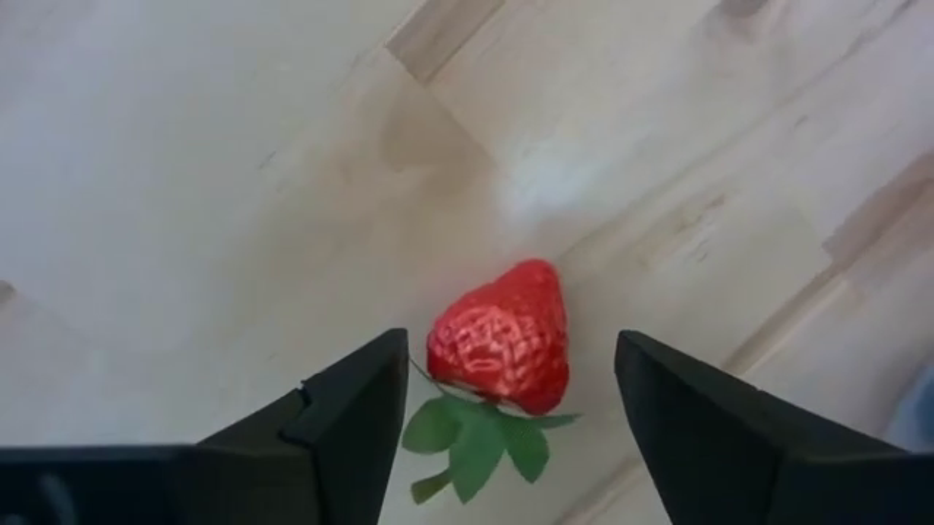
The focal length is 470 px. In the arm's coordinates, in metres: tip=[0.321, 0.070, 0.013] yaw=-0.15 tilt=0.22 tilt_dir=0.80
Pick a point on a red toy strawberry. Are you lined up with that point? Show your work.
Red toy strawberry: at (501, 339)
Where the gripper would land: (514, 351)
Gap right in the image: about -0.005 m
Gap up in the image: about 0.006 m
Image right, in the arm's axes = (cos(yaw), sin(yaw)) = (cos(-0.15), sin(-0.15)) = (0.989, -0.149)
Image up, in the arm's axes = (-sin(yaw), cos(yaw)) = (0.149, 0.989)
Move = gap right * image right + gap up * image up = -0.005 * (0.989, -0.149) + 0.006 * (0.149, 0.989) = (-0.004, 0.007) m
New position = tip + move = (0.321, 0.070) + (-0.004, 0.007) = (0.317, 0.077) m
Length of the move = sqrt((-0.004)^2 + 0.007^2) = 0.008 m
Lined up (within 0.02 m)? 0.008 < 0.02, so yes
